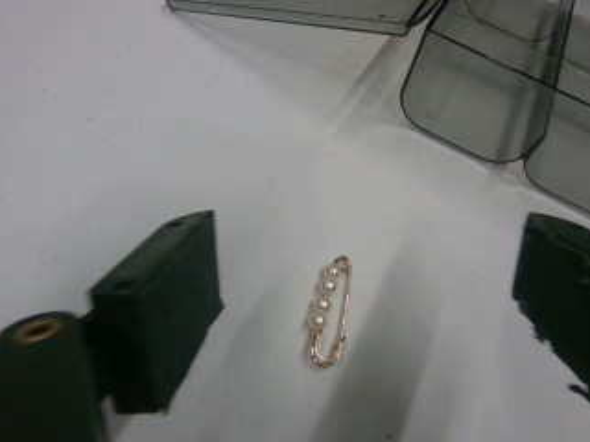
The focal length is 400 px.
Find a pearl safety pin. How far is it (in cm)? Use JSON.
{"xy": [340, 267], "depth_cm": 14.1}
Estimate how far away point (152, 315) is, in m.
0.07
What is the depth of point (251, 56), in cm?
19.3
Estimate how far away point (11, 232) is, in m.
0.12
